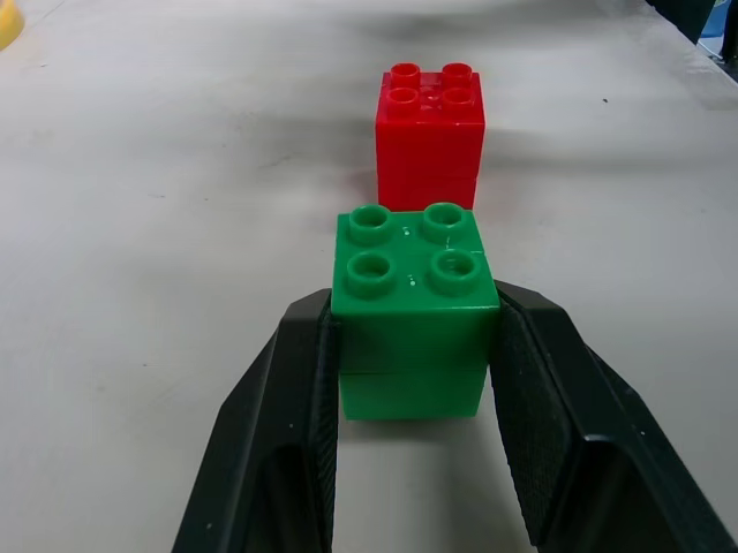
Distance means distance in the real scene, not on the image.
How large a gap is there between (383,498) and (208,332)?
6.1 cm

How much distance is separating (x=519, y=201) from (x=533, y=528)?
0.358 feet

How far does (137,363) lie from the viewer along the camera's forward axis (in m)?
0.114

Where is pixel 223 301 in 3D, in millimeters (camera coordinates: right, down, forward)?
(-41, 7, 127)

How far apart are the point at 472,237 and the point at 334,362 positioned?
0.130 feet

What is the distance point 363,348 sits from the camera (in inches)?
3.44

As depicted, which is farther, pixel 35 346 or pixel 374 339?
pixel 35 346

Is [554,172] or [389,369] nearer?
[389,369]

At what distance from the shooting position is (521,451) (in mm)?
75

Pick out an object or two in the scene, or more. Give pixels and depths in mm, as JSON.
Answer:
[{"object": "green cube", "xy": [415, 300], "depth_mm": 83}]

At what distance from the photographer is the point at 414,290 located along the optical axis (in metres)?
0.084

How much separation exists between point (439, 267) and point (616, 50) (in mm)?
220

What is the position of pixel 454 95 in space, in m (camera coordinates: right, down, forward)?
(0.025, -0.053, 0.131)

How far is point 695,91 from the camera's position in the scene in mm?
205

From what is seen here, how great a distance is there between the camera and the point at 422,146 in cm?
12.7

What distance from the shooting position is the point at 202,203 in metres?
0.161

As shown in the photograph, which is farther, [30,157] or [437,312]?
[30,157]

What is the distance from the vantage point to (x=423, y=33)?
0.834ft
